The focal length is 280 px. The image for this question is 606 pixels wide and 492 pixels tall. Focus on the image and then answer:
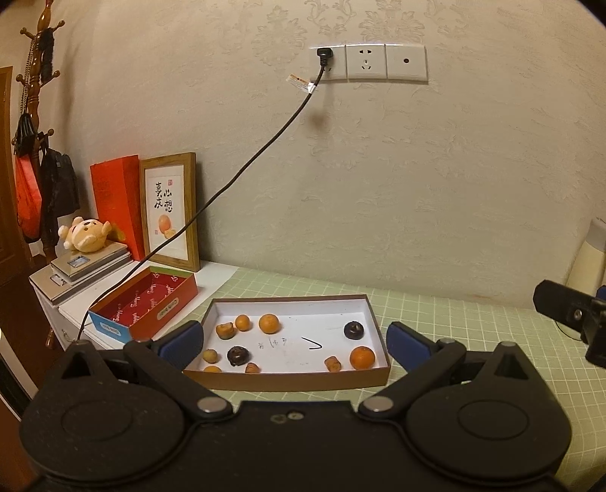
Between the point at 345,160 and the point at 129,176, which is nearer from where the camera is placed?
the point at 345,160

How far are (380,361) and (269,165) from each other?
504mm

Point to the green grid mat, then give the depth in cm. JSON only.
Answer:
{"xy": [436, 314], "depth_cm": 55.3}

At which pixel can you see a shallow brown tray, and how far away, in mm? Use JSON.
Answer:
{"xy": [287, 380], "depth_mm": 390}

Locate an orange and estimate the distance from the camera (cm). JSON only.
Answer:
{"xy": [362, 358], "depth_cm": 42.3}

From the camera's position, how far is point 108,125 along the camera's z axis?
823 mm

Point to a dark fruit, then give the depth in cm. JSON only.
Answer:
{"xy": [238, 356], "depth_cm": 45.0}

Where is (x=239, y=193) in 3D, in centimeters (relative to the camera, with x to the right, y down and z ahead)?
(-15.4, -16.6, 72.8)

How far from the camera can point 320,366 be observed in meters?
0.450

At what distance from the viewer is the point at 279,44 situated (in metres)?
0.523

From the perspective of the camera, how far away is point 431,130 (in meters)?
0.495

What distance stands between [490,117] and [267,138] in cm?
51.5

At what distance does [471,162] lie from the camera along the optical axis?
487 mm

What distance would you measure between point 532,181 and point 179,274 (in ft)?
2.850

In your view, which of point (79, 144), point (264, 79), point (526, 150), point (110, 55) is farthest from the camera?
point (79, 144)

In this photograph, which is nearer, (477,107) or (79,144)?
(477,107)

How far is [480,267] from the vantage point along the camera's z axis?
1.849 feet

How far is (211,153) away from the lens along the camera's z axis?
2.328 ft

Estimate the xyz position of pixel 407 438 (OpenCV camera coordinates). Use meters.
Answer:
(0.023, 0.039, 0.047)

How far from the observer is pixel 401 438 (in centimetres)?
4.8

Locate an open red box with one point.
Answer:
(151, 303)

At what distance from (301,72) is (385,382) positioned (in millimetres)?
641
